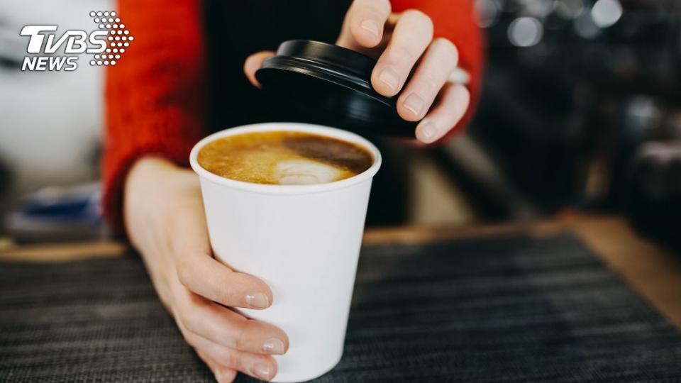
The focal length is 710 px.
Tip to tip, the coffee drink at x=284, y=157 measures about 8.6 centimetres.
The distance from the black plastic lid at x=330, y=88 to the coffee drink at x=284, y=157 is 4.3 centimetres.
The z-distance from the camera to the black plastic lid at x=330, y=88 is 33.7 centimetres.
